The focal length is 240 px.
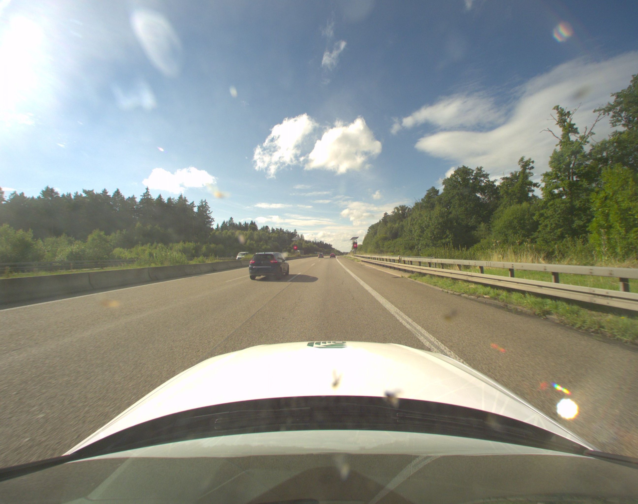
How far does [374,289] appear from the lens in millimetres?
9977

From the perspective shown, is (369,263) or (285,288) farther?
(369,263)

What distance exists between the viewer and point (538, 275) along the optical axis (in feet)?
29.0

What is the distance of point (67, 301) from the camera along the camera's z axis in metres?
8.35

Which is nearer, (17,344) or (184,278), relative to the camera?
(17,344)

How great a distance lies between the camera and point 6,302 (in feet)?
25.7

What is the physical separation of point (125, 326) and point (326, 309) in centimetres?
459

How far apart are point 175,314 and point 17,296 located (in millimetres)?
7039

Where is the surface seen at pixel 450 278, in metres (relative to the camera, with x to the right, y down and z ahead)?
(5.39, 1.18, 10.13)

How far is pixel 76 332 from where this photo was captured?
4.76 meters

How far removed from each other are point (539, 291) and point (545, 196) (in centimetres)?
4790

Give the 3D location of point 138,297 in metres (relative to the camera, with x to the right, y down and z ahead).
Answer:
(-6.87, 1.72, 8.87)

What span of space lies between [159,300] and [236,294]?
8.23 ft

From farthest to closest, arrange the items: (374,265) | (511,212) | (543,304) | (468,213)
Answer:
1. (468,213)
2. (511,212)
3. (374,265)
4. (543,304)

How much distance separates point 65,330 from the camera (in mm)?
4986

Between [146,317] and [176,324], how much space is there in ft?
4.61

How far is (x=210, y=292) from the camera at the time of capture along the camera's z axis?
979 centimetres

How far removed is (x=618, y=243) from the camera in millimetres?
11041

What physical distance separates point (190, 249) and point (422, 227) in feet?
235

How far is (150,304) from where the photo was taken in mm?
7529

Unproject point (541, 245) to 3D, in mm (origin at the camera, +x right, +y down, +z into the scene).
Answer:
(35440, -820, 38736)

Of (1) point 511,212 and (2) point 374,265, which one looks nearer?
(2) point 374,265

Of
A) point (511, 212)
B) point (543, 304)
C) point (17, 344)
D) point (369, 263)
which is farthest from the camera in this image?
point (511, 212)
